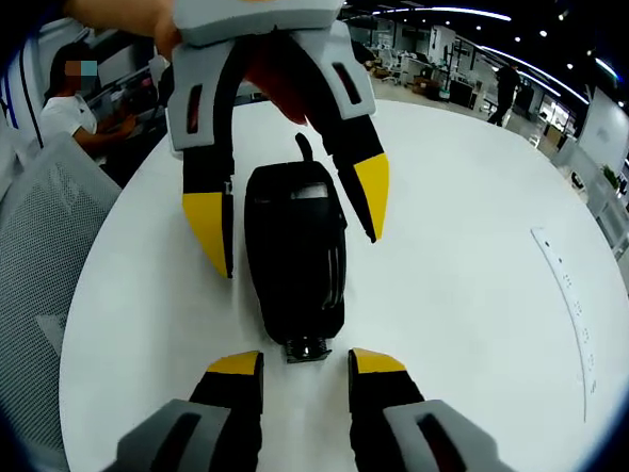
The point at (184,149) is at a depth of 9 cm.
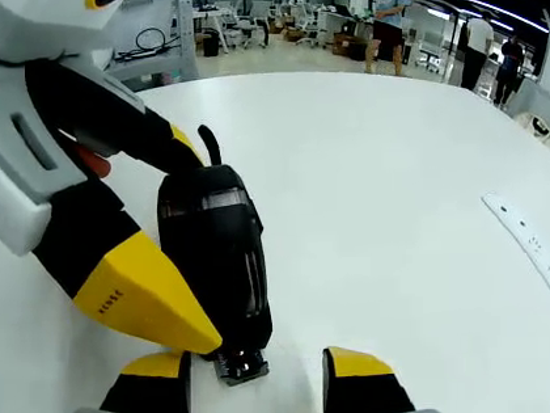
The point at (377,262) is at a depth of 19 cm.
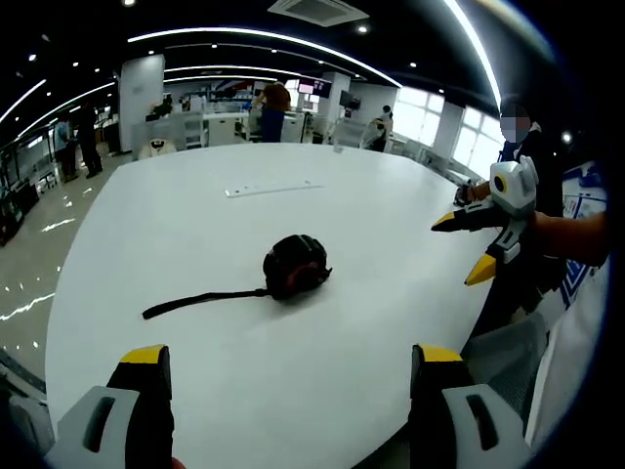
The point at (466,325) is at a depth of 29 cm.
